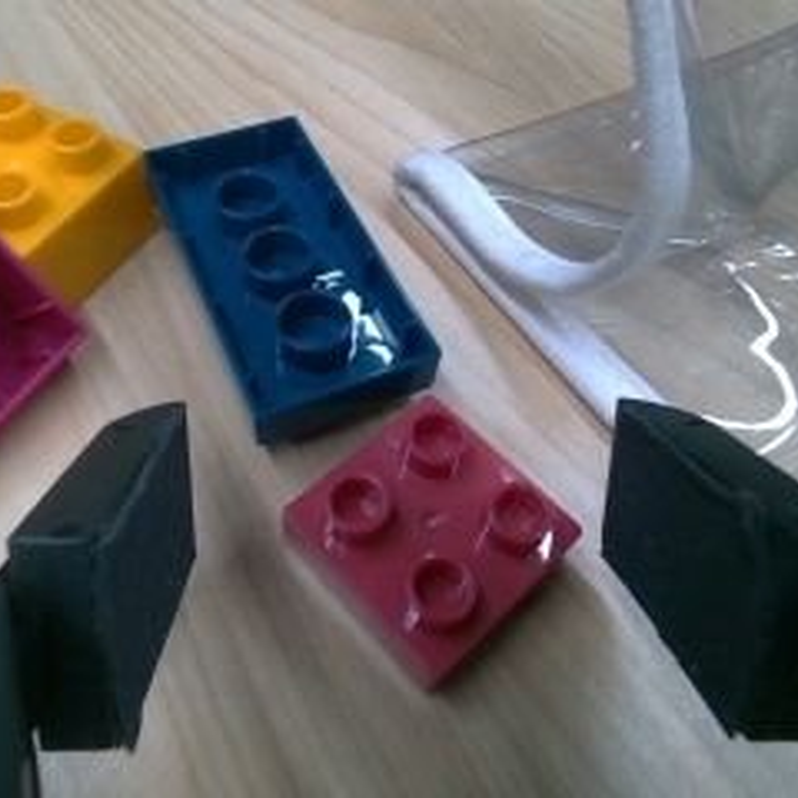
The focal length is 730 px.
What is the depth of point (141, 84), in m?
0.170
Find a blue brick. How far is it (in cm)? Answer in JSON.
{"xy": [290, 277], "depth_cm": 12.2}
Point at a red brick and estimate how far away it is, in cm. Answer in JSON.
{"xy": [433, 536], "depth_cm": 10.2}
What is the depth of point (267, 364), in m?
0.117
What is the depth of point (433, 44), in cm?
18.3
